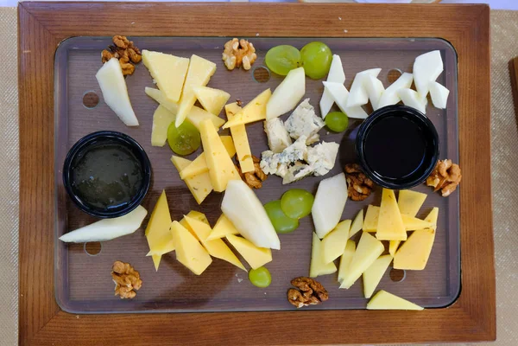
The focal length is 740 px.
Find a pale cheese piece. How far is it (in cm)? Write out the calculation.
Position in the image: (192, 82)
Endpoints: (176, 126), (205, 59)
Size in the image = √((205 − 176)² + (126 − 59)²) = 73 px
Physical size ≈ 5.5 cm
Depth = focal length × physical size / size in the image = 740 × 5.5 / 73 = 55.8 cm
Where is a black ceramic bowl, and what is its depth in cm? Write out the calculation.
Position in the image: (107, 174)
Endpoints: (63, 169), (150, 178)
Size in the image = √((150 − 63)² + (178 − 169)²) = 87 px
Physical size ≈ 6.3 cm
Depth = focal length × physical size / size in the image = 740 × 6.3 / 87 = 53.6 cm
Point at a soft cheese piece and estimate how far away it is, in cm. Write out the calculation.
Position in the image: (167, 72)
Endpoints: (146, 49), (180, 94)
Size in the image = √((180 − 146)² + (94 − 49)²) = 56 px
Physical size ≈ 4.2 cm
Depth = focal length × physical size / size in the image = 740 × 4.2 / 56 = 55.5 cm
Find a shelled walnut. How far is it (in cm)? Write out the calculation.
Position in the image: (306, 292)
Endpoints: (287, 292), (326, 292)
Size in the image = 326 − 287 = 39 px
Physical size ≈ 2.9 cm
Depth = focal length × physical size / size in the image = 740 × 2.9 / 39 = 55.0 cm
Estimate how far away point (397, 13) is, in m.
0.57
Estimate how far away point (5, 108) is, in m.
0.62
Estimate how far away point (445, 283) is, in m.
0.58
